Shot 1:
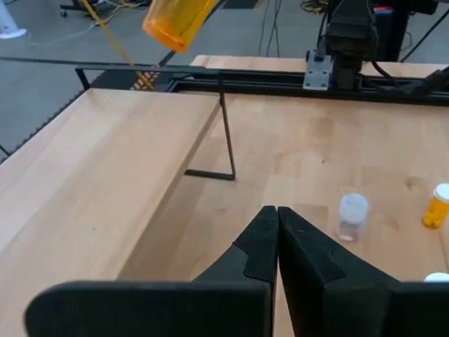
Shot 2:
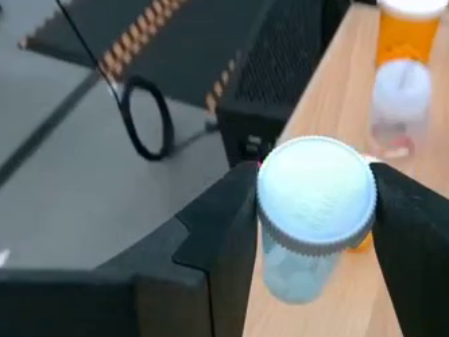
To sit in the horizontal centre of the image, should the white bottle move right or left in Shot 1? Left.
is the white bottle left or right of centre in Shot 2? Right.
